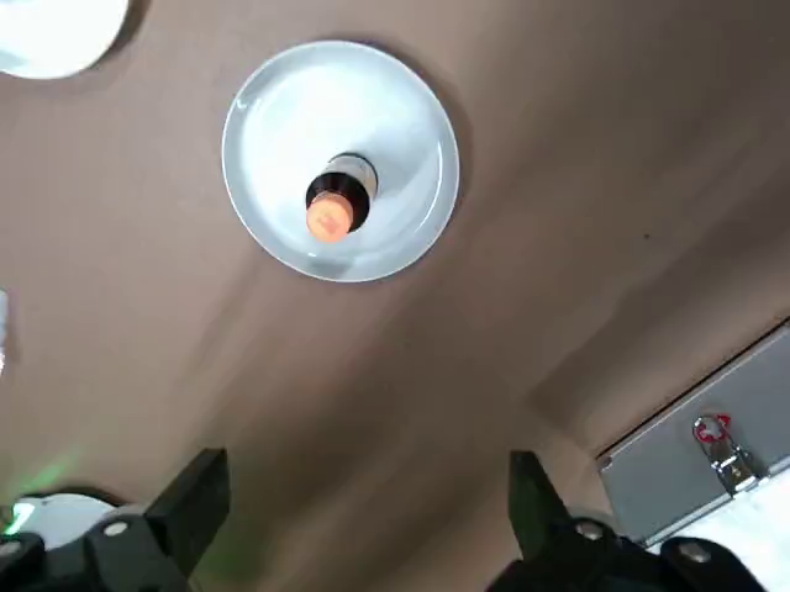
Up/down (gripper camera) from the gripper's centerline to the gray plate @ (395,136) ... up
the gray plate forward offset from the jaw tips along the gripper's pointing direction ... 232mm
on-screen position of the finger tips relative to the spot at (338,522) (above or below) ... above
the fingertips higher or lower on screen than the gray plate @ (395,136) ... lower
